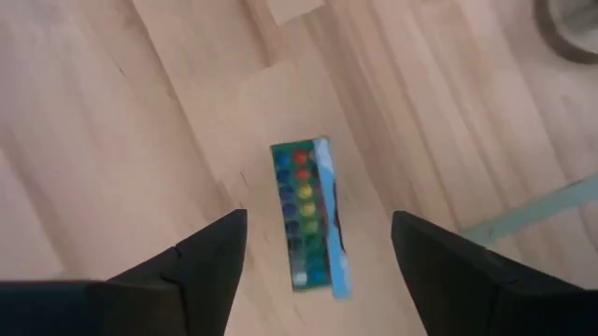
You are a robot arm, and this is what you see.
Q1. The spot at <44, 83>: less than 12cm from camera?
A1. no

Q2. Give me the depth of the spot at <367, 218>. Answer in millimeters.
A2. 241mm

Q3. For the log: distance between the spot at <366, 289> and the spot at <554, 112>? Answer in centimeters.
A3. 20.7cm

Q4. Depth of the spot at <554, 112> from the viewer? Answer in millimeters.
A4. 239mm

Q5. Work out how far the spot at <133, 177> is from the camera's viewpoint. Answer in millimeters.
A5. 237mm

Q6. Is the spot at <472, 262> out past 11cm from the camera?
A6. no

